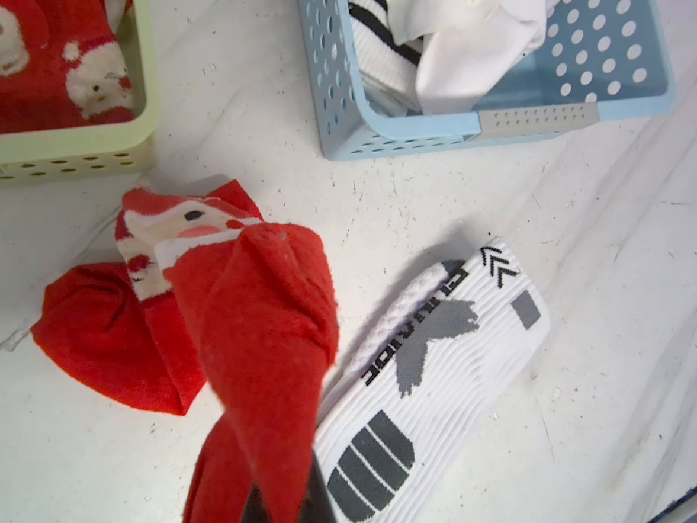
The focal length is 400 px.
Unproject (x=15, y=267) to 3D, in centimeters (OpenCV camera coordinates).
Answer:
(-18.5, 0.3, 19.8)

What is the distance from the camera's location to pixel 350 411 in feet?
0.810

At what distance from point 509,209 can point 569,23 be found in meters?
0.134

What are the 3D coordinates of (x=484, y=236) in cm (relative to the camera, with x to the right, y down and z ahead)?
(9.8, -1.8, 31.3)

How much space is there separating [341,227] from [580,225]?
0.203 metres

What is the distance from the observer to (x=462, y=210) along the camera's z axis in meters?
0.308

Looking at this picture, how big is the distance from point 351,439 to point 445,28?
0.764 ft

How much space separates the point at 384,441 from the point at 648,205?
0.298 m

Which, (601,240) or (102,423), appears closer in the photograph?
(102,423)

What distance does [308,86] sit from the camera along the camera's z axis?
271 millimetres

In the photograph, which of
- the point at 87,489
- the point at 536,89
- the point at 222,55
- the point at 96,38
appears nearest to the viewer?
the point at 96,38

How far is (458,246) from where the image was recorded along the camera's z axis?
0.996 ft

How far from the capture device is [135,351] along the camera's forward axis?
0.656 ft

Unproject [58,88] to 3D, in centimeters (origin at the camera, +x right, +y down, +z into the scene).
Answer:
(-15.6, -8.7, 19.1)

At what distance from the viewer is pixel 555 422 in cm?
32.0

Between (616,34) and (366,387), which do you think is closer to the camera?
(366,387)

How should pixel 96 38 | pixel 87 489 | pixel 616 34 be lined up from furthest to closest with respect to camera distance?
pixel 616 34
pixel 87 489
pixel 96 38

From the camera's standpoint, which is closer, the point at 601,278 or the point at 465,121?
the point at 465,121

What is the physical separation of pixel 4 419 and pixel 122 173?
0.140 m

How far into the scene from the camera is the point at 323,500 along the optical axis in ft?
0.254

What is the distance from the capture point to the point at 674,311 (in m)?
0.375

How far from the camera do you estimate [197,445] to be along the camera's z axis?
0.744ft

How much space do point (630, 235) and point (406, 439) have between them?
25.4 cm
